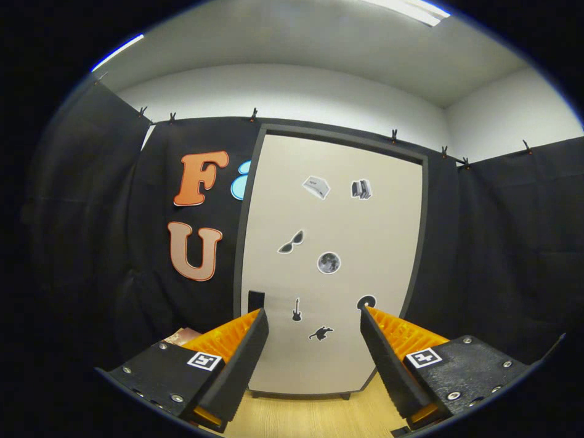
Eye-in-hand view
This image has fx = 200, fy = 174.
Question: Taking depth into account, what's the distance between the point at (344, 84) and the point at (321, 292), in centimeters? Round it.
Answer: 181 centimeters.

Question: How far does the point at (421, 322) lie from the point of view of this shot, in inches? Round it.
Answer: 32 inches.

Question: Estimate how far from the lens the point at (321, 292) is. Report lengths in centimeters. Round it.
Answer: 28 centimeters.

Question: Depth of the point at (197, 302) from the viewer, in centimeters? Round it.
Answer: 81 centimeters.

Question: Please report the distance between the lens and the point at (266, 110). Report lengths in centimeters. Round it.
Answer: 123 centimeters.

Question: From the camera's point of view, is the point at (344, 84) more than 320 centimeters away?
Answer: No.

